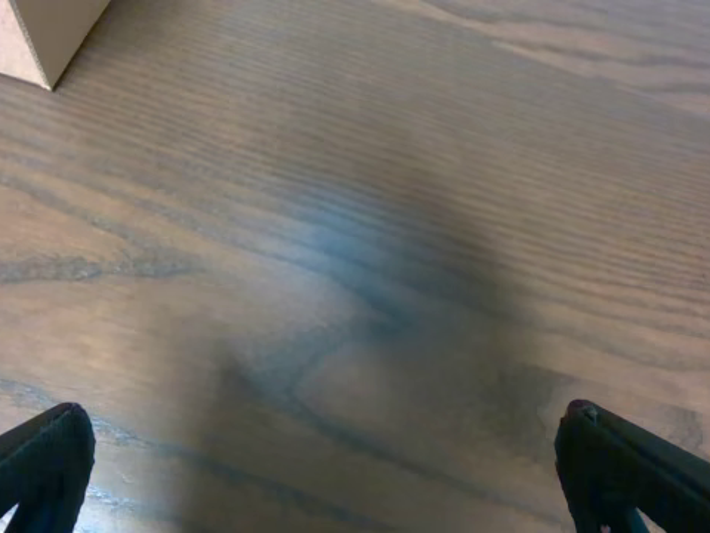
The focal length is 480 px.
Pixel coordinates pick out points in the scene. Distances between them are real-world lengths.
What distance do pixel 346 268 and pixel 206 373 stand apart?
0.224 feet

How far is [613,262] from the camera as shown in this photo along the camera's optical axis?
0.761 ft

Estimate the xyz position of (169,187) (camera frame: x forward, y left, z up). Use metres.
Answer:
(0.190, 0.076, 0.032)

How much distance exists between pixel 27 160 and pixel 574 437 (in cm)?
20.4

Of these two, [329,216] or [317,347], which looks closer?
[317,347]

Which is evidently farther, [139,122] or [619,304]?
[619,304]

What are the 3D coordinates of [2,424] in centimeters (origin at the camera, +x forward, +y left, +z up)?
(14.4, 11.3, -5.0)

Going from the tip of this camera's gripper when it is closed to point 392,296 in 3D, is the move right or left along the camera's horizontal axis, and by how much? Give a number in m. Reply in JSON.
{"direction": "right", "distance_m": 0.022}

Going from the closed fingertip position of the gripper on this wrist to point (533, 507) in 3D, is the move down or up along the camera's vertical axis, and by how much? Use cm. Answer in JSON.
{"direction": "down", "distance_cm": 5.2}

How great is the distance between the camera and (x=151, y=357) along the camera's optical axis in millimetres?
163

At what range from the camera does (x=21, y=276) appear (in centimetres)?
16.2

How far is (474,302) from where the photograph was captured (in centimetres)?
20.4

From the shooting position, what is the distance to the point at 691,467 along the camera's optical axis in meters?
0.07

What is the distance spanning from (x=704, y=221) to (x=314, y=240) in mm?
205

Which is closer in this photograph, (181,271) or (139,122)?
(181,271)

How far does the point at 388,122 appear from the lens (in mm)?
232

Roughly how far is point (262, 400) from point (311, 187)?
0.300 ft

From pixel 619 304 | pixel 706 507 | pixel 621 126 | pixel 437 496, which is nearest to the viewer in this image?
pixel 706 507

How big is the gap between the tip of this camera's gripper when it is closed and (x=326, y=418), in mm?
79

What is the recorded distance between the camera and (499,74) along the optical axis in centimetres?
26.4

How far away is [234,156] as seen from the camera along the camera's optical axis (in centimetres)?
20.3

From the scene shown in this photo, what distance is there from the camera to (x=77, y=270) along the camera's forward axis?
6.62 inches

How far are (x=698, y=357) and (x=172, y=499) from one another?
0.23 metres

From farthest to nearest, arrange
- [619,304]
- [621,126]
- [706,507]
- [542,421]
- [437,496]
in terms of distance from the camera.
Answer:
1. [621,126]
2. [619,304]
3. [542,421]
4. [437,496]
5. [706,507]

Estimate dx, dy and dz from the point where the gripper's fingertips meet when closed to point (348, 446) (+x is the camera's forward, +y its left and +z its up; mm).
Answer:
(74, -5, -29)

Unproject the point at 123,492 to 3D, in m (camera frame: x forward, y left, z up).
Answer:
(0.146, 0.073, -0.071)

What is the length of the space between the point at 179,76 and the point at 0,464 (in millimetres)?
186
